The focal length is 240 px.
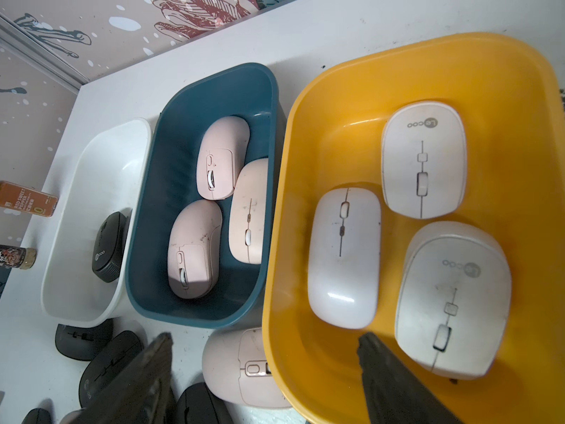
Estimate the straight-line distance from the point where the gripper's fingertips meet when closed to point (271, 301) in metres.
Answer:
0.08

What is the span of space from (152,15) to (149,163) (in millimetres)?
357

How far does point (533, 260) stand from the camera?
0.15 metres

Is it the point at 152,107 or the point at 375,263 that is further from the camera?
the point at 152,107

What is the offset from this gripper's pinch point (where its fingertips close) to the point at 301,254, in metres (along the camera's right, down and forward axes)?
(0.022, -0.014, 0.121)

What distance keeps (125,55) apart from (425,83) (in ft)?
2.07

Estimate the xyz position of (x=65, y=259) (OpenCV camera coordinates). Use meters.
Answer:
(-0.308, 0.063, 0.313)

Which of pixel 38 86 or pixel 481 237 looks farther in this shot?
pixel 38 86

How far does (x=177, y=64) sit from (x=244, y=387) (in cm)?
48.0

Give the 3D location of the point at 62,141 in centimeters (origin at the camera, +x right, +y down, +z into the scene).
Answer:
(-53.1, -15.8, 53.0)

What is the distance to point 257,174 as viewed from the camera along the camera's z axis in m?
0.26

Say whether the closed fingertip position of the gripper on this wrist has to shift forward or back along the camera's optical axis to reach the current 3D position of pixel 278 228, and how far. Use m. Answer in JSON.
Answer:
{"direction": "forward", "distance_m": 0.089}

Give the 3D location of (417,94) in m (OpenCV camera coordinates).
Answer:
(0.115, -0.095, 0.214)

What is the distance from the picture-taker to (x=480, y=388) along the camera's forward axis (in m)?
0.17

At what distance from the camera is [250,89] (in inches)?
10.59

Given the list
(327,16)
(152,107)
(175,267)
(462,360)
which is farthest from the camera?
(152,107)

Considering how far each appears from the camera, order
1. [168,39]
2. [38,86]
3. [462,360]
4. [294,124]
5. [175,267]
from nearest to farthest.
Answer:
[462,360]
[294,124]
[175,267]
[168,39]
[38,86]

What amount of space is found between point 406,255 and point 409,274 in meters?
0.02

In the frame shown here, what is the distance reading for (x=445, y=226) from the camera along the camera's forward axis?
0.18 metres

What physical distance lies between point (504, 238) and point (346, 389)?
0.15 metres

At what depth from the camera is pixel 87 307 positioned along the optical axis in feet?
0.99

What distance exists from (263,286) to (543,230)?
0.559 ft

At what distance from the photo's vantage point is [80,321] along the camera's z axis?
24.5cm

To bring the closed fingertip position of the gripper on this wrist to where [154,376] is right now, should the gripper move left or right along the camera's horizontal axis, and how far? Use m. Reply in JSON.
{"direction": "left", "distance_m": 0.037}

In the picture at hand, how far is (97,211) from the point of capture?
0.36 meters

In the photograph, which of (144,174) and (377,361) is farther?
(144,174)

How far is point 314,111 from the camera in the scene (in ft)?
0.73
